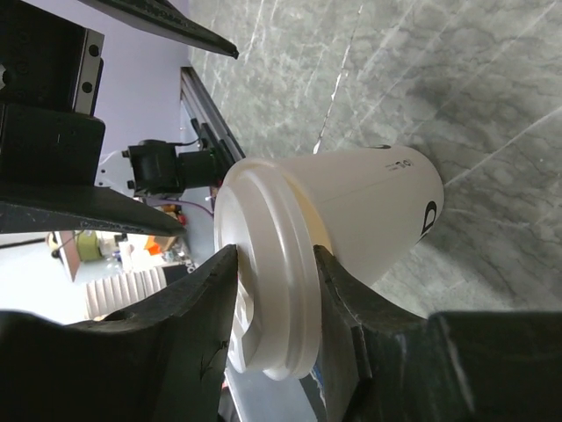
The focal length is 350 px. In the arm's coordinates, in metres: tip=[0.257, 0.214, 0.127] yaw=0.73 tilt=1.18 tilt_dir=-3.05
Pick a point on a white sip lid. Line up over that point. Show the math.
White sip lid: at (258, 215)
Going straight down, the gripper lands at: (423, 222)
Error right in the picture: about 0.010 m (measured parallel to the ground, though from here the point appears left of the landing spot)
Error up in the picture: about 0.020 m
Picture right, in the arm's axes = (cos(yaw), sin(yaw)) = (cos(0.73), sin(0.73)) = (0.745, 0.667)
Picture up, in the arm's axes = (-sin(yaw), cos(yaw)) = (-0.667, 0.745)
Move = error right * picture right + error up * picture up = 0.010 * (0.745, 0.667) + 0.020 * (-0.667, 0.745) = (-0.006, 0.022) m
Goal = tip + move = (0.257, 0.214) + (-0.006, 0.022) = (0.251, 0.236) m
Distance to move = sqrt((-0.006)^2 + 0.022^2) = 0.023 m
Lined up before the move (within 0.02 m)? 0.023 >= 0.02, so no
